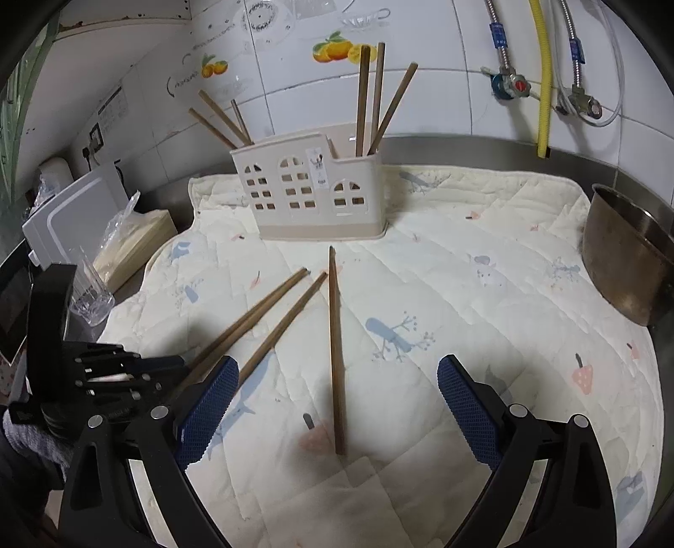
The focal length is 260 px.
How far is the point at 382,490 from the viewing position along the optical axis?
0.114 m

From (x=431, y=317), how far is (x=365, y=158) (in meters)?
0.180

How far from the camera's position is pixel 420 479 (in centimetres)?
11.4

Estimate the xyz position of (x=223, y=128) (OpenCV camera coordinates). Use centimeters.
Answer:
(-21.7, -30.6, 39.8)

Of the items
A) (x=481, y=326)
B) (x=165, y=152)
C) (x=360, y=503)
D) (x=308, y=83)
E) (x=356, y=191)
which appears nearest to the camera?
(x=360, y=503)

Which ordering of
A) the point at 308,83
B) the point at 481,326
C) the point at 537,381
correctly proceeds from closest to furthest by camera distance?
the point at 537,381, the point at 481,326, the point at 308,83

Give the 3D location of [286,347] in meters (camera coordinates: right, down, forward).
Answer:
(-0.042, 0.052, 0.213)

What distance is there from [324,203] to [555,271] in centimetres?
29.1

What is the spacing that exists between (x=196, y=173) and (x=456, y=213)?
506 mm

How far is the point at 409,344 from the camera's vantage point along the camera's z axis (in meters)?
0.194

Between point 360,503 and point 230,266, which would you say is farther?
point 230,266

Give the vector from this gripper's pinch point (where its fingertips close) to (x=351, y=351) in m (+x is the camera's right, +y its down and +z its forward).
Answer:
(0.011, 0.014, 0.071)

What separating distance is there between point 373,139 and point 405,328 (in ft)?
0.651

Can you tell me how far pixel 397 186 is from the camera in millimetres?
365

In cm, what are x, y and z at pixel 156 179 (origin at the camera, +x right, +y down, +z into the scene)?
(-46.6, -27.8, 51.0)

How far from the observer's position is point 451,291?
0.229m

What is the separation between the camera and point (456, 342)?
18.5 centimetres

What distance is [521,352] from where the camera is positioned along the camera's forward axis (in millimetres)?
162

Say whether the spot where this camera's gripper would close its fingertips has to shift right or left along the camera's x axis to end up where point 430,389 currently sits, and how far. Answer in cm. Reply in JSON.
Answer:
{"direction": "right", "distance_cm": 6.4}

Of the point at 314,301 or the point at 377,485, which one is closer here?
the point at 377,485

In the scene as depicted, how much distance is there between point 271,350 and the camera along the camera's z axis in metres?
0.213

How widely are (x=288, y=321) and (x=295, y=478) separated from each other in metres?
0.138

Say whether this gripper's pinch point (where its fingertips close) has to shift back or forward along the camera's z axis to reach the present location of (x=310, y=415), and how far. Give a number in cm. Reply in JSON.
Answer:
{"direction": "forward", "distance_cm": 3.3}

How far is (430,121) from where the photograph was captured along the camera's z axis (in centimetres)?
31.8

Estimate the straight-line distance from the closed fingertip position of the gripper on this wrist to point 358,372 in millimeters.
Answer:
63

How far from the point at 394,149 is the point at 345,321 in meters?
0.275

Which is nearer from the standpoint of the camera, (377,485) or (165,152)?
(377,485)
